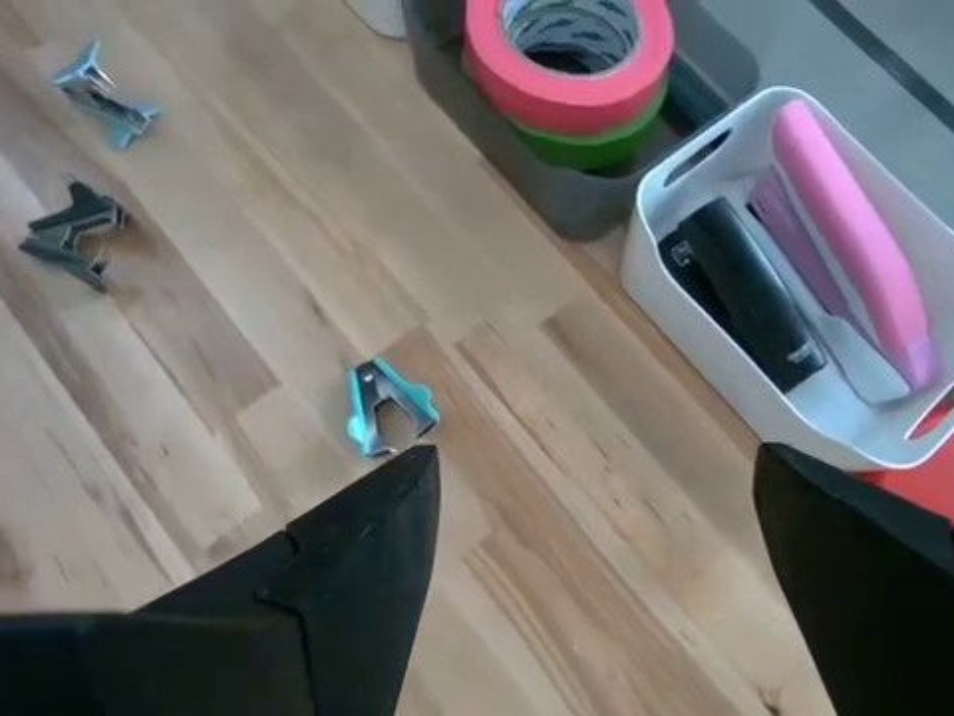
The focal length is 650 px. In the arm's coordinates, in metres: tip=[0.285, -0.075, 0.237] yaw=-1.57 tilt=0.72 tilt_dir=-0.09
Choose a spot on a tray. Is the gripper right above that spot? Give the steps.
Tray: at (585, 189)
Spot straight below the gripper: (530, 556)
Error right in the image ≈ 0.024 m
Error up in the image ≈ 0.185 m
Image right, in the arm's axes = (cos(yaw), sin(yaw)) = (cos(-1.57), sin(-1.57)) = (0.001, -1.000)
Image up, in the arm's axes = (-sin(yaw), cos(yaw)) = (1.000, 0.001)
Move = error right × image right + error up × image up = 0.024 × (0.001, -1.000) + 0.185 × (1.000, 0.001) = (0.185, -0.024) m
Target = tip + move = (0.285, -0.075) + (0.185, -0.024) = (0.470, -0.099) m
Length of the move = √(0.185² + (-0.024)²) = 0.187 m
Lined up (within 0.02 m)? 0.187 ≥ 0.02, so no
